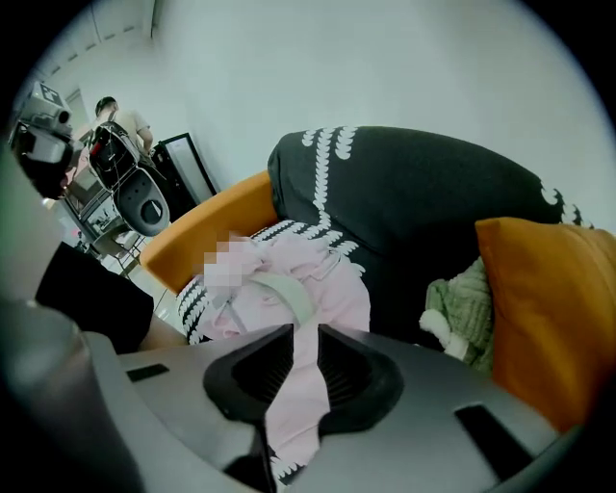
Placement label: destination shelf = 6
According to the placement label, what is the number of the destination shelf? The destination shelf is number 6.
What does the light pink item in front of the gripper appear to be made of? Soft fabric.
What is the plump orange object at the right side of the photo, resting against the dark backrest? It is an orange cushion.
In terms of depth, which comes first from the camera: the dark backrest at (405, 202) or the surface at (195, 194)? dark backrest at (405, 202)
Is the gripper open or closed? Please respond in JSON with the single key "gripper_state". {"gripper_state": "closed"}
